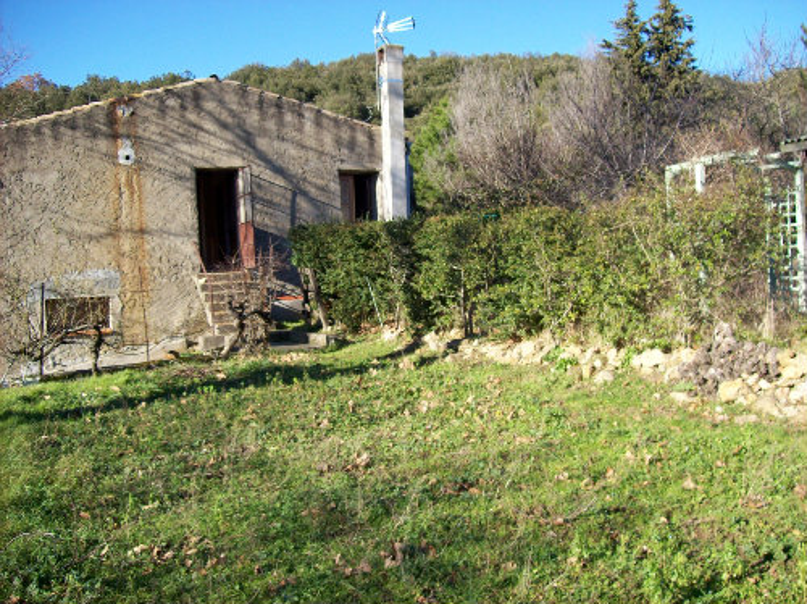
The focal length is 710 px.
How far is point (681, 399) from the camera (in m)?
7.039
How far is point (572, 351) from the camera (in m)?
8.988
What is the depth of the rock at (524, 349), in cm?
964.1
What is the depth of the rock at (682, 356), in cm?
775.8
